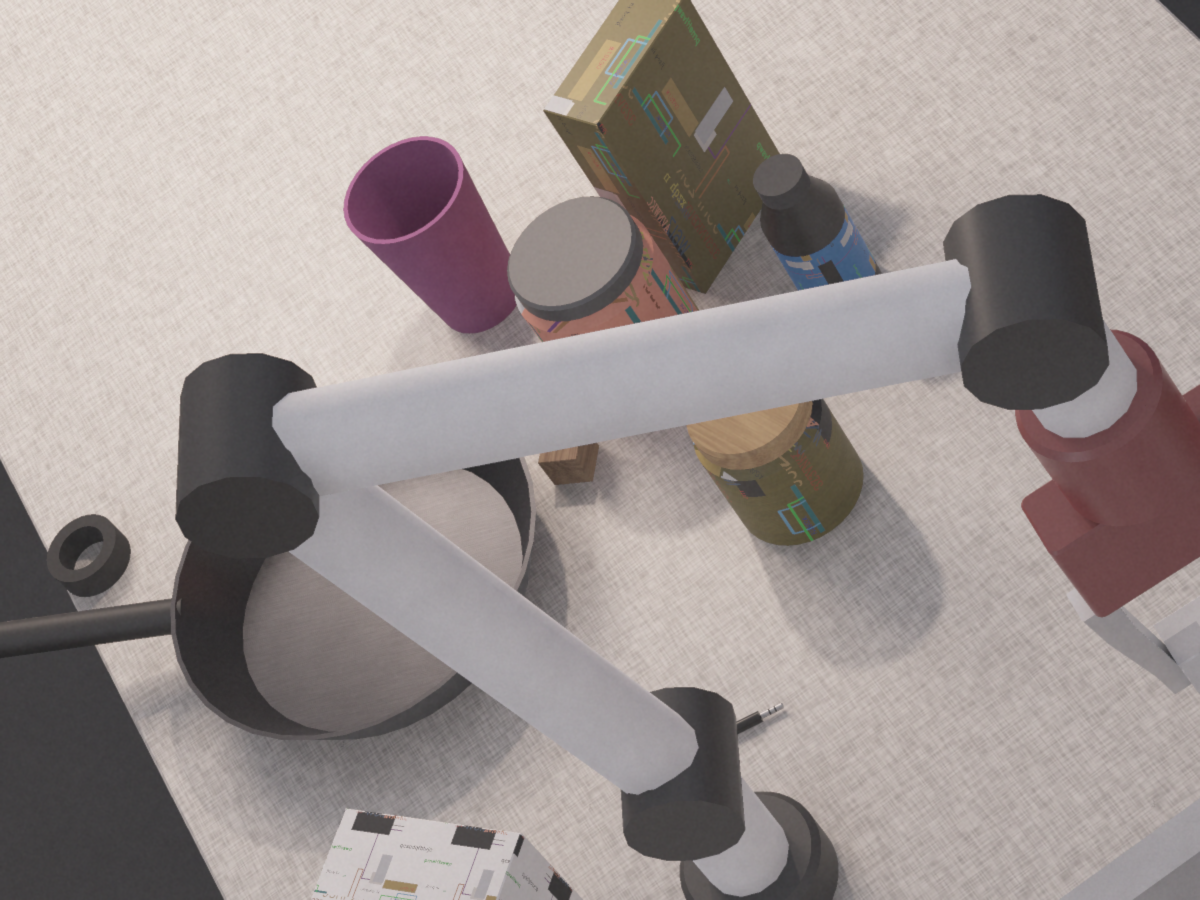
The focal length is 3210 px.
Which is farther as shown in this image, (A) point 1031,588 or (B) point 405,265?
(B) point 405,265

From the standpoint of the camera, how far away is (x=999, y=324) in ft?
4.192

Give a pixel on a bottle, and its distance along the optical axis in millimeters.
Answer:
(809, 226), 1830 millimeters

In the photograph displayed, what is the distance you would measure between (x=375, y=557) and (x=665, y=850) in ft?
0.919

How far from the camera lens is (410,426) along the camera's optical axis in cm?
134.2

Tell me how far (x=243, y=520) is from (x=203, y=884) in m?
1.583

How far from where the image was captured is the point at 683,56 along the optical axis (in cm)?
186.7

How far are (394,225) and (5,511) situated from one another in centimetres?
135.9

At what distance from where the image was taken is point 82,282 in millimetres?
2182

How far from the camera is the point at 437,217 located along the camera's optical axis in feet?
6.282

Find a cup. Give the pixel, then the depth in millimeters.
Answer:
(433, 231), 1917 millimeters

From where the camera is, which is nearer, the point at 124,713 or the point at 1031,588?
the point at 1031,588

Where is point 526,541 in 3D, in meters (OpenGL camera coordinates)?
(-0.043, -0.053, -1.867)

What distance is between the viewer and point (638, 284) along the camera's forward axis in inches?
72.33

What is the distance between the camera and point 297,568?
6.422 ft

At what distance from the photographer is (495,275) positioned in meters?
1.979

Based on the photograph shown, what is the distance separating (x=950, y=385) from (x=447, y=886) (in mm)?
417

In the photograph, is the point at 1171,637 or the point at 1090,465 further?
the point at 1171,637

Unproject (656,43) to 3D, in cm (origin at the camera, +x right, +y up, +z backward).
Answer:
(3.2, 23.4, -184.5)
